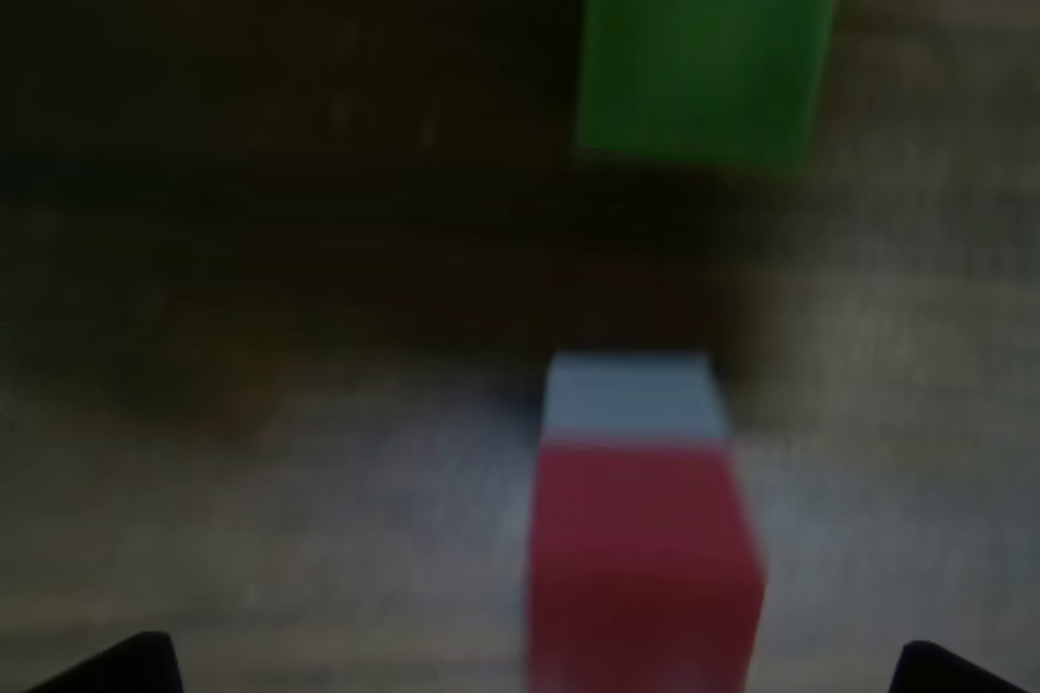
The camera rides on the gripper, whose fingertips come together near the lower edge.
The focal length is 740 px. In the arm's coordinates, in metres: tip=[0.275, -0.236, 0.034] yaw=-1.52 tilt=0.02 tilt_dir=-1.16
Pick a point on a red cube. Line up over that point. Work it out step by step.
Red cube: at (644, 573)
Spot straight below the gripper: (537, 499)
Offset right in the picture ≈ 0.013 m
Offset up in the picture ≈ 0.025 m (as if seen from straight overhead; perspective puts the point's pixel below the landing spot)
Picture right, in the arm's axes = (cos(yaw), sin(yaw)) = (cos(-1.52), sin(-1.52)) = (0.051, -0.999)
Picture up, in the arm's axes = (-sin(yaw), cos(yaw)) = (0.999, 0.051)
Move = offset right * picture right + offset up * picture up = 0.013 * (0.051, -0.999) + 0.025 * (0.999, 0.051) = (0.026, -0.012) m
Goal = tip + move = (0.275, -0.236) + (0.026, -0.012) = (0.301, -0.248) m
Length of the move = sqrt(0.026^2 + (-0.012)^2) = 0.029 m
Already lined up (within 0.02 m)? 0.029 >= 0.02, so no
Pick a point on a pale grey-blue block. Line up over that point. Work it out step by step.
Pale grey-blue block: at (632, 395)
Spot straight below the gripper: (537, 499)
Offset right in the picture ≈ 0.015 m
Offset up in the picture ≈ 0.028 m
Picture right, in the arm's axes = (cos(yaw), sin(yaw)) = (cos(-1.52), sin(-1.52)) = (0.051, -0.999)
Picture up, in the arm's axes = (-sin(yaw), cos(yaw)) = (0.999, 0.051)
Move = offset right * picture right + offset up * picture up = 0.015 * (0.051, -0.999) + 0.028 * (0.999, 0.051) = (0.029, -0.014) m
Goal = tip + move = (0.275, -0.236) + (0.029, -0.014) = (0.304, -0.250) m
Length of the move = sqrt(0.029^2 + (-0.014)^2) = 0.032 m
Already lined up (within 0.02 m)? 0.032 >= 0.02, so no
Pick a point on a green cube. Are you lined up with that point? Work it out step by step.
Green cube: at (701, 80)
Spot straight below the gripper: (537, 499)
Offset right in the picture ≈ 0.020 m
Offset up in the picture ≈ 0.071 m
Picture right, in the arm's axes = (cos(yaw), sin(yaw)) = (cos(-1.52), sin(-1.52)) = (0.051, -0.999)
Picture up, in the arm's axes = (-sin(yaw), cos(yaw)) = (0.999, 0.051)
Move = offset right * picture right + offset up * picture up = 0.020 * (0.051, -0.999) + 0.071 * (0.999, 0.051) = (0.072, -0.016) m
Goal = tip + move = (0.275, -0.236) + (0.072, -0.016) = (0.347, -0.252) m
Length of the move = sqrt(0.072^2 + (-0.016)^2) = 0.074 m
Lined up (within 0.02 m)? 0.074 >= 0.02, so no
